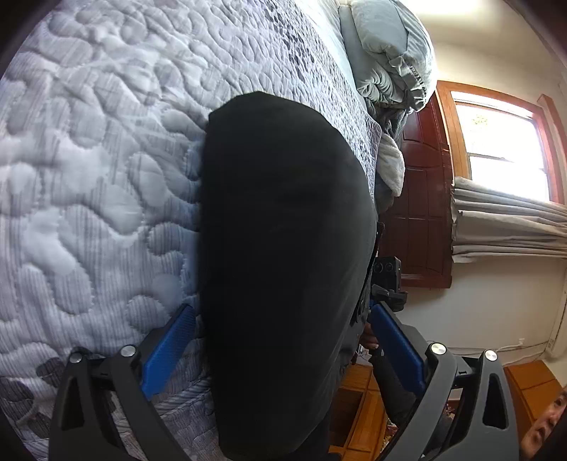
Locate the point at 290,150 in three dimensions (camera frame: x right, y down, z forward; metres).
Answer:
(0.004, -0.046, 0.104)

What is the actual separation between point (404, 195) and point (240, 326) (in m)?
1.462

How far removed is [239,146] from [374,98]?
111.5 centimetres

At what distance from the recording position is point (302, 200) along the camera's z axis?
0.103 m

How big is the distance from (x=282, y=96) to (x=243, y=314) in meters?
0.210

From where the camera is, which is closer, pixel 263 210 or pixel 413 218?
pixel 263 210

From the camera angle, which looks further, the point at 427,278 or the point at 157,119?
the point at 427,278

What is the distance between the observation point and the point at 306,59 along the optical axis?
10.75 inches

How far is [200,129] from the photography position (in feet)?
0.374

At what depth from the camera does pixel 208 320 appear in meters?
0.116

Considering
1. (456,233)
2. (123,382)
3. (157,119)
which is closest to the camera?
(123,382)

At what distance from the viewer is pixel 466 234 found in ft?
3.397

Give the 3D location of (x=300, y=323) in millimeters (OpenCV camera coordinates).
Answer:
(9, 41, 103)

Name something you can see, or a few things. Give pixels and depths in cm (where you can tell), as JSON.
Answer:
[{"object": "dark wooden door", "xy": [422, 199], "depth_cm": 122.4}, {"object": "quilted bed", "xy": [89, 160]}, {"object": "black pants", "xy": [284, 248], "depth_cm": 10.2}]

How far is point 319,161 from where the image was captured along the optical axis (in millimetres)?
105

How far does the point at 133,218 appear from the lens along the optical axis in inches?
3.25

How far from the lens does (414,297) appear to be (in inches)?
52.74

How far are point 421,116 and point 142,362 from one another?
183.2cm
